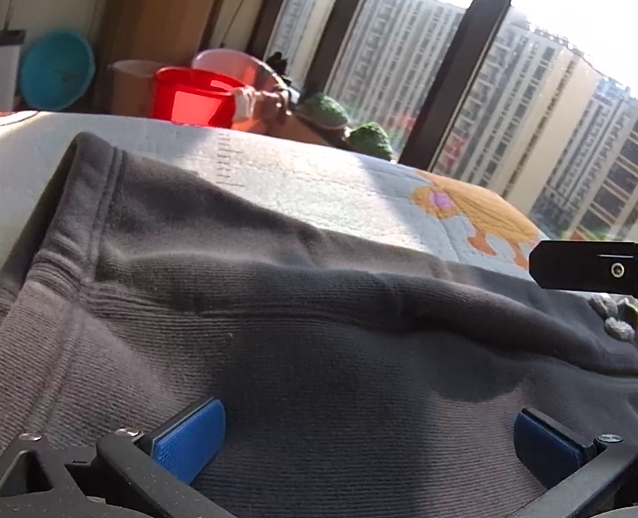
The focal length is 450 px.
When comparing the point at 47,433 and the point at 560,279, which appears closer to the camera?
the point at 47,433

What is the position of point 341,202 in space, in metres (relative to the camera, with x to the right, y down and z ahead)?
(0.017, -0.044, 0.344)

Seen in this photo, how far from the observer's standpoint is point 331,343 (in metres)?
0.19

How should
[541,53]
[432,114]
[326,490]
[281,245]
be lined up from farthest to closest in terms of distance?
1. [432,114]
2. [541,53]
3. [281,245]
4. [326,490]

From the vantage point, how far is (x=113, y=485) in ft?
0.26

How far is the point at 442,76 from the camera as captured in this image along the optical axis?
1.22 meters

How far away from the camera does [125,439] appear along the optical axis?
0.299 ft

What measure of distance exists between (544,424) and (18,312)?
0.18 m

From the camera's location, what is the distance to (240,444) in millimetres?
143

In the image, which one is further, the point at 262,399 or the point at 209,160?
the point at 209,160

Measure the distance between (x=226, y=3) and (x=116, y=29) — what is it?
0.63 m

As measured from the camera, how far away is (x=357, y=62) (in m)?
1.63

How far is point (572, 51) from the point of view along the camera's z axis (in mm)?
972

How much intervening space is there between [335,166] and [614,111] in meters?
0.94

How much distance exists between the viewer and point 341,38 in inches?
65.85

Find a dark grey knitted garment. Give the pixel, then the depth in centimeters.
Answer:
(307,337), 18.8 centimeters

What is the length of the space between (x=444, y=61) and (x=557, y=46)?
1.113 feet

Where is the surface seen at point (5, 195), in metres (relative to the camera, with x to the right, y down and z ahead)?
(-0.195, -0.044, 0.226)
